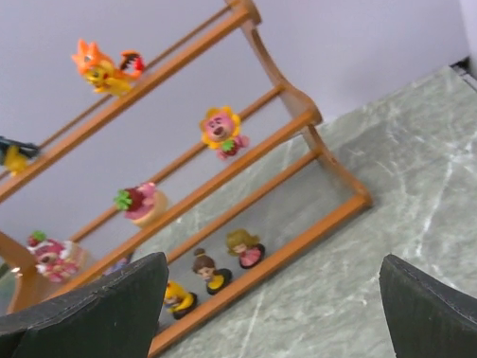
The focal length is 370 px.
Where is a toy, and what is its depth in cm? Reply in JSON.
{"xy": [109, 79], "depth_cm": 42.6}
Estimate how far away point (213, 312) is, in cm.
53.1
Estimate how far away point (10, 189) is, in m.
0.433
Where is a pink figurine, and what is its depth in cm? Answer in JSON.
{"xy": [61, 260], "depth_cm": 49.7}
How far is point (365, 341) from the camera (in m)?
0.411
